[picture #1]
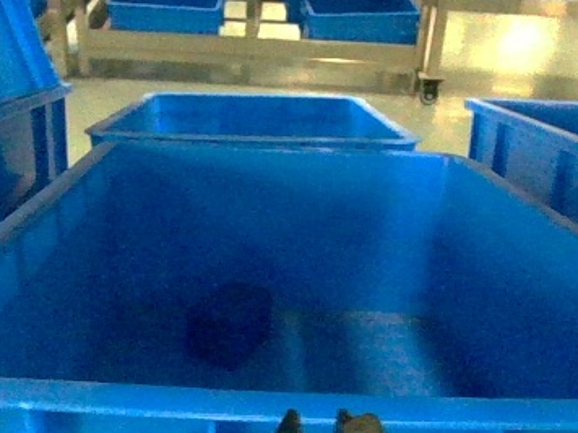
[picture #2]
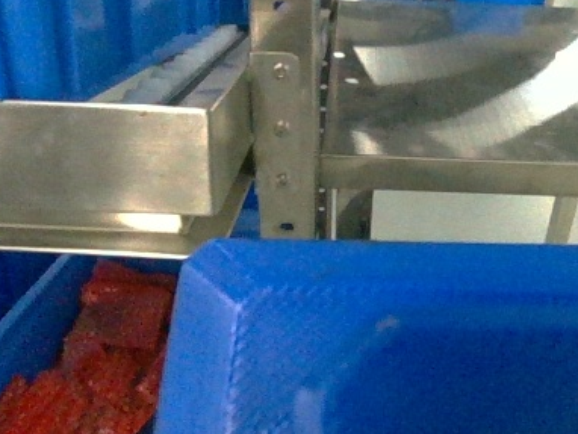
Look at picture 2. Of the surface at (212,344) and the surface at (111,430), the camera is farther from the surface at (111,430).
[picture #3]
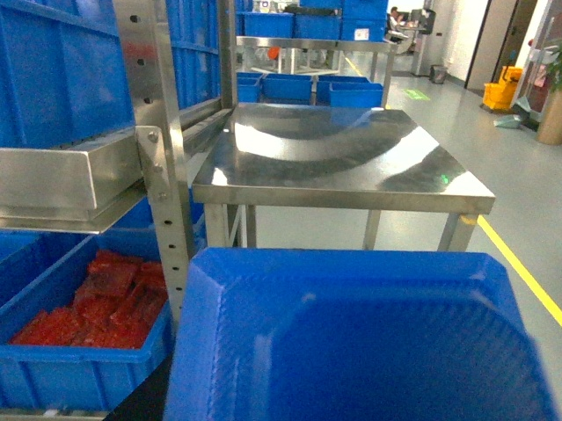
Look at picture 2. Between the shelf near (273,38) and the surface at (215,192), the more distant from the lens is the shelf near (273,38).
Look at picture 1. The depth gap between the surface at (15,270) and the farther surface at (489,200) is 0.18 m.
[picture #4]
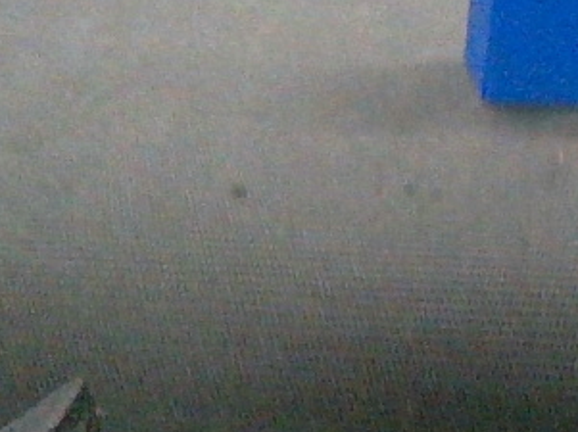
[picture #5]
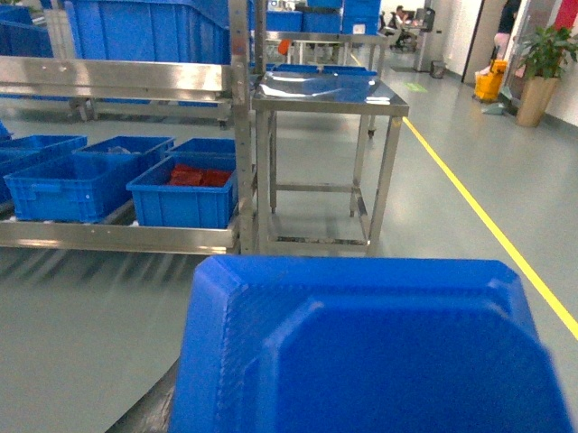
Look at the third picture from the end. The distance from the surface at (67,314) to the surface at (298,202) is 0.61 m.
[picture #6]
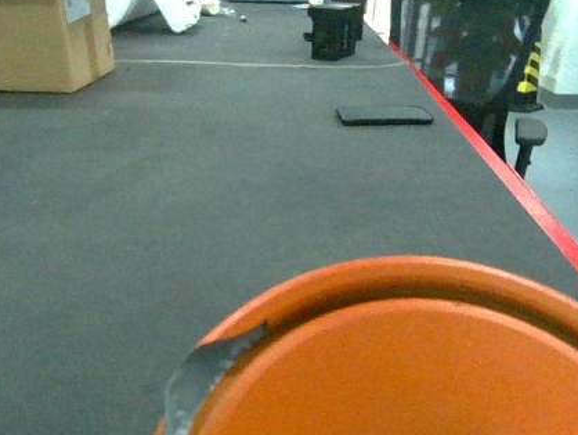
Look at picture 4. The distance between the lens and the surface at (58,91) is 0.28 m.
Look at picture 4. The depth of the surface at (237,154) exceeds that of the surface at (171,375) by 0.05 m.
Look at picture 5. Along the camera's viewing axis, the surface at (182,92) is 1.05 m out.
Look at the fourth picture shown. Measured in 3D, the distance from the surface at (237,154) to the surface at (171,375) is 0.07 m.
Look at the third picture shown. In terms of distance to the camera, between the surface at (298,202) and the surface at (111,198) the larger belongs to the surface at (298,202).
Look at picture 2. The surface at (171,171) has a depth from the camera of 0.37 m.
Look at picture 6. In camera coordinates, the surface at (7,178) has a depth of 0.76 m.
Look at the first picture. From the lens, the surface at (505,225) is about 0.46 m away.
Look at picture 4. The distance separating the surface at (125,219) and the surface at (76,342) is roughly 0.03 m.
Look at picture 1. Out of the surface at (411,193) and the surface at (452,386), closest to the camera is the surface at (452,386).
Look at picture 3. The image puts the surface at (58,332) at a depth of 0.77 m.
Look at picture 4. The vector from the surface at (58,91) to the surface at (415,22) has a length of 0.16 m.
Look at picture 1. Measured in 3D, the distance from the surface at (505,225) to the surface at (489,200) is 0.04 m.
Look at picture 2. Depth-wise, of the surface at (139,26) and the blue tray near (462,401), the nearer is the blue tray near (462,401).
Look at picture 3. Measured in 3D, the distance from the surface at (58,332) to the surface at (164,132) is 0.55 m.
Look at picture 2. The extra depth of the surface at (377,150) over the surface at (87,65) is 0.20 m.
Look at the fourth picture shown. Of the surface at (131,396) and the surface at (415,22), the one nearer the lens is the surface at (131,396).
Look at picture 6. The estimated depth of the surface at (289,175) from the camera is 0.81 m.
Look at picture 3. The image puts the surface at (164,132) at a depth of 0.51 m.
